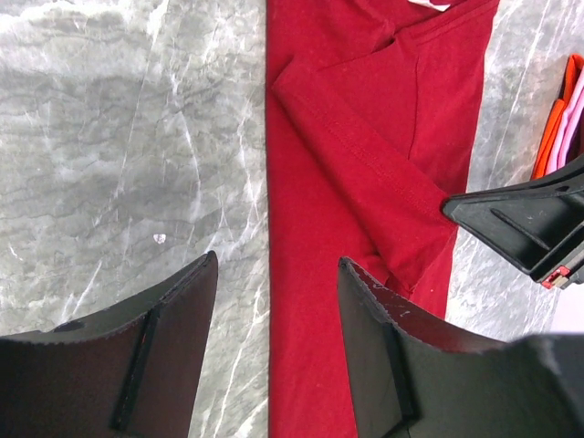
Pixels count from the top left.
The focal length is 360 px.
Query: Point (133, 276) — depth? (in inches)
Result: 8.2 inches
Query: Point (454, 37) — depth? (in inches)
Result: 12.1 inches
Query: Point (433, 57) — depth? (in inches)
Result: 11.8 inches
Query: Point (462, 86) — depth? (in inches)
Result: 12.9 inches
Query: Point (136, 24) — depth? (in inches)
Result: 7.1 inches
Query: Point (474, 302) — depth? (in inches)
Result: 19.0 inches
